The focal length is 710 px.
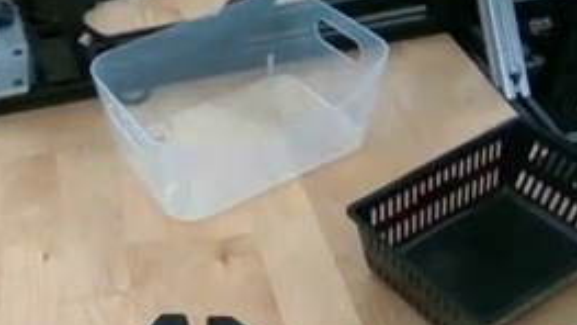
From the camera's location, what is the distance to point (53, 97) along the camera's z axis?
2.071 feet

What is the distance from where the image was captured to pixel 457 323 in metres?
0.428

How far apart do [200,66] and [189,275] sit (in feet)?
0.735

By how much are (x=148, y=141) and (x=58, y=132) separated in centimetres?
14.7

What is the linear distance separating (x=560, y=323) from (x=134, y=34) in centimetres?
45.1

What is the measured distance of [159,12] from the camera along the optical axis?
75.6 centimetres

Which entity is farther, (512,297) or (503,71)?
(503,71)

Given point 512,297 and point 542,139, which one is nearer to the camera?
point 512,297

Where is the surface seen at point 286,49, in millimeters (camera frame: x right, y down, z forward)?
(-6, -98, 648)

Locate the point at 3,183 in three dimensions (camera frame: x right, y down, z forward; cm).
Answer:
(-23.4, 1.5, 55.4)

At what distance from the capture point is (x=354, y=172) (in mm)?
565

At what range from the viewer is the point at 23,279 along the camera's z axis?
0.477m

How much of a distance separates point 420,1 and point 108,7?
31.5cm

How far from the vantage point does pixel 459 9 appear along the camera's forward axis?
695 mm

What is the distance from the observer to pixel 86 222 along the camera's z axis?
520 mm

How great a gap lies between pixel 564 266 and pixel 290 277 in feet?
0.561

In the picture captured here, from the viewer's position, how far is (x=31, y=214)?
52.8 cm

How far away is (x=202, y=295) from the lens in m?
0.471

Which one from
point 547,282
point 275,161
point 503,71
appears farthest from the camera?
point 503,71

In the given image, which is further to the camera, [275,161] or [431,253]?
[275,161]

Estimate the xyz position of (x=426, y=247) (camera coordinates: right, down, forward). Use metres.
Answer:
(0.089, 0.058, 0.506)

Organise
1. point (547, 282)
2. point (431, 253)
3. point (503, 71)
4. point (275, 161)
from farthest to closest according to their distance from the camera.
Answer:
1. point (503, 71)
2. point (275, 161)
3. point (431, 253)
4. point (547, 282)

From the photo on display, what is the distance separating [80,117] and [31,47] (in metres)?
0.081
